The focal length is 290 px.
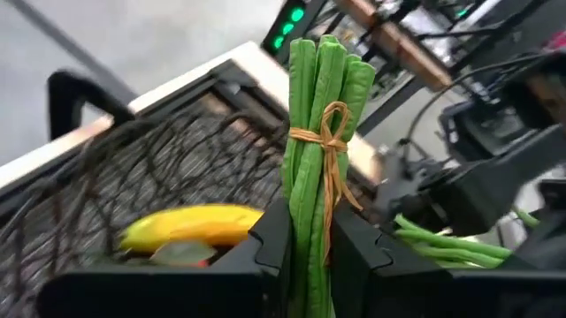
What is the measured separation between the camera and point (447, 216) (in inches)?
14.55

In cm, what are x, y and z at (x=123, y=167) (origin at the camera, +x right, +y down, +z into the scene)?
(-15.1, 0.6, 26.6)

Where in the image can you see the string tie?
(330,177)

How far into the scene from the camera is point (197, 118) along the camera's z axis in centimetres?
34.1

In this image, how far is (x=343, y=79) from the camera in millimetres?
95

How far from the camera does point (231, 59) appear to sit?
436 mm

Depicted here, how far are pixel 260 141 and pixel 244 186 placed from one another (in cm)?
7.8

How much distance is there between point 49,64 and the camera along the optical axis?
1.22 m

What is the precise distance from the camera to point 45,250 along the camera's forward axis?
0.22 meters

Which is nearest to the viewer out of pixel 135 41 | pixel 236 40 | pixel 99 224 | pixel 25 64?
pixel 99 224

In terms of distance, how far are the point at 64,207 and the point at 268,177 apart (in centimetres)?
20.7

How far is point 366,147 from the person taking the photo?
518 millimetres

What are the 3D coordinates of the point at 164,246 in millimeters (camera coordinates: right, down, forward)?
(-95, 68, 225)

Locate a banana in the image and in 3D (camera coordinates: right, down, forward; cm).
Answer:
(190, 225), at (-7.8, 5.4, 23.8)

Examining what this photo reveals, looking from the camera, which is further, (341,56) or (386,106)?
(386,106)

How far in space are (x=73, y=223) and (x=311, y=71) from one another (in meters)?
0.24

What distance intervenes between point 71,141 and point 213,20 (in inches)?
79.84

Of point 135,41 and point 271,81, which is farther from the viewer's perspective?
point 135,41

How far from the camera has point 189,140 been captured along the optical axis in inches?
12.47
